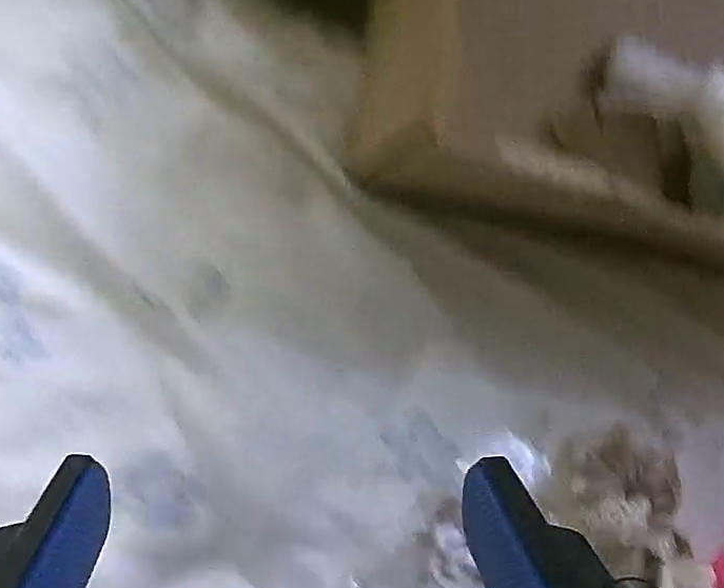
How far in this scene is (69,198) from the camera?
6.83 inches

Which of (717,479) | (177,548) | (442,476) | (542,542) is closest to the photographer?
(542,542)

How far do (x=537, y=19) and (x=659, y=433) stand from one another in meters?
0.149

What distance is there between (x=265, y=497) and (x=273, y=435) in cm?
1.7

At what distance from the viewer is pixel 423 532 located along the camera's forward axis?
0.176 metres

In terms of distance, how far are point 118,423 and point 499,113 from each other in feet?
0.507

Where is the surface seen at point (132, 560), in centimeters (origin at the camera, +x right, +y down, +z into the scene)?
(-6.1, 7.2, 15.7)

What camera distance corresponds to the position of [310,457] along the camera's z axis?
174 mm

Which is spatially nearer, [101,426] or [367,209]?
[101,426]

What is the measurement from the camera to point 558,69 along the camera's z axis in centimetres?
21.4

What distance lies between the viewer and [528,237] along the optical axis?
0.654 ft

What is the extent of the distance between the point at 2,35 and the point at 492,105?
0.168 m

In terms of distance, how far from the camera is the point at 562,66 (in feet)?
0.703

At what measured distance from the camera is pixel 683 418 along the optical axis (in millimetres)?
205

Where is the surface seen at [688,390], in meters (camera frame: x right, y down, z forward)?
(0.116, 0.033, 0.206)

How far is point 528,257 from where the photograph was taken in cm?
19.9

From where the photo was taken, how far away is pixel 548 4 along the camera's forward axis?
213 mm

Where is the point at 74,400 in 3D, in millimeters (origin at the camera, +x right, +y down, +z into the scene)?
(-78, 30, 163)

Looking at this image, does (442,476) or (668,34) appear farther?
(668,34)

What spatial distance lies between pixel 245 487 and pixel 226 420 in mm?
19

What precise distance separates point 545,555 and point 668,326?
0.145 meters

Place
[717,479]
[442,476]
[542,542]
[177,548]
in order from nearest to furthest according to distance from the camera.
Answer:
[542,542]
[177,548]
[442,476]
[717,479]
